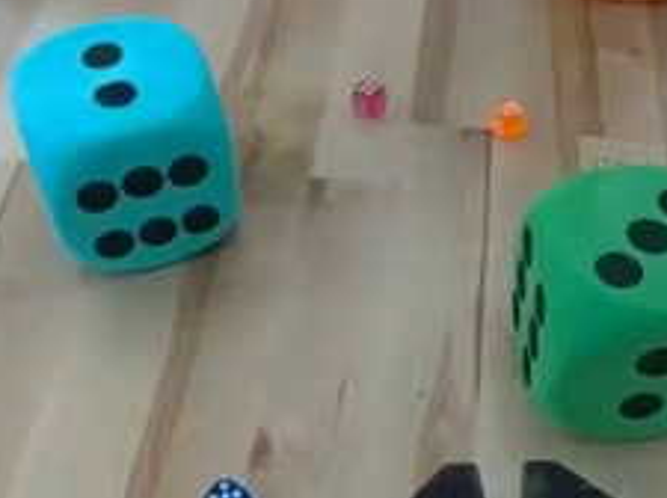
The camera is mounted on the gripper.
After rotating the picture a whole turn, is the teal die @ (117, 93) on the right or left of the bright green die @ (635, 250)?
Left.
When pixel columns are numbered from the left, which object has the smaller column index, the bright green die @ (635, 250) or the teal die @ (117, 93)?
The teal die.
